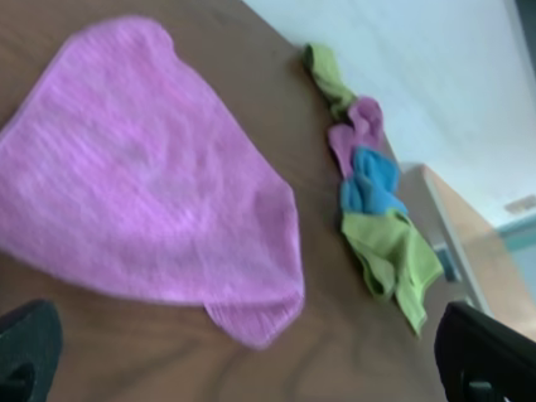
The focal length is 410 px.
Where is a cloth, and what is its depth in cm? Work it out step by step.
Location: (122, 189)
Endpoints: (26, 101), (295, 317)
Size in the image = sqrt((295 - 26)^2 + (317 - 101)^2) = 345 px
Real size ≈ 26.2 cm
Distance from the camera = focal length * real size / size in the image = 410 * 26.2 / 345 = 31.1 cm
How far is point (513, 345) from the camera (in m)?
0.071
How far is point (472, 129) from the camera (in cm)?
118.7
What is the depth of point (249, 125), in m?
0.497
